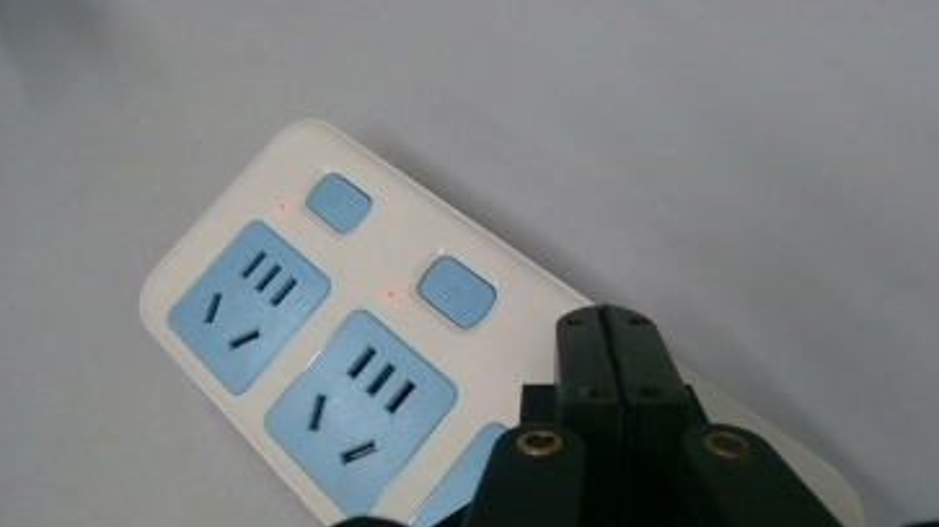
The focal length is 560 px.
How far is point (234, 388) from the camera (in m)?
0.128
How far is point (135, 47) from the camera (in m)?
0.224
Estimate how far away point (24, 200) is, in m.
0.210
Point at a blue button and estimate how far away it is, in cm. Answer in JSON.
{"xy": [453, 290], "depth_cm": 12.5}
